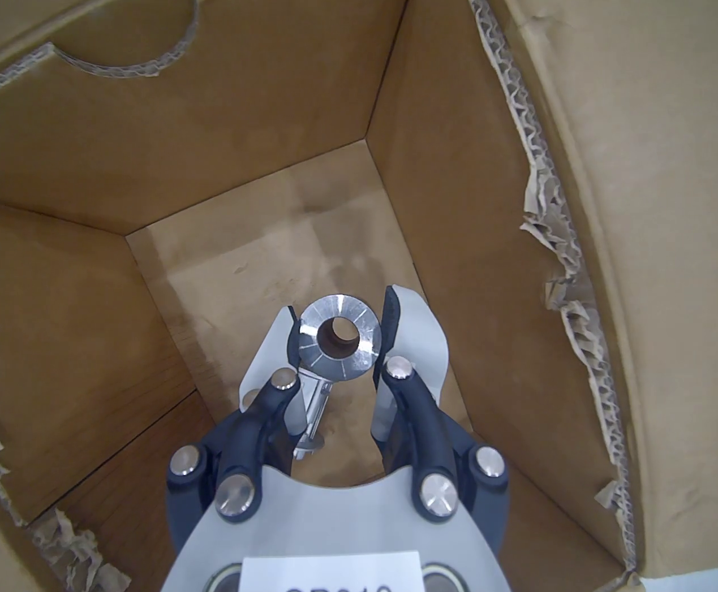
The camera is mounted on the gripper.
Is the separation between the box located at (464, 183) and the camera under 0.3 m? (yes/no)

Yes.

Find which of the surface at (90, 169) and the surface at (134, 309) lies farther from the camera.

The surface at (134, 309).

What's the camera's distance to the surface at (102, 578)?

0.097 m.

